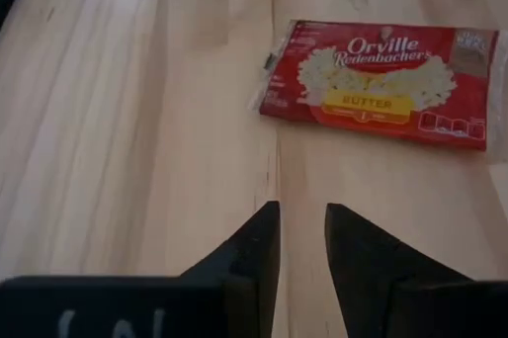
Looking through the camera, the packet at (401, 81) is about 241mm away.
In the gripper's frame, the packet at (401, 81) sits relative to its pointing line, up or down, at 31mm up.
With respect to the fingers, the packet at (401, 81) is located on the right.
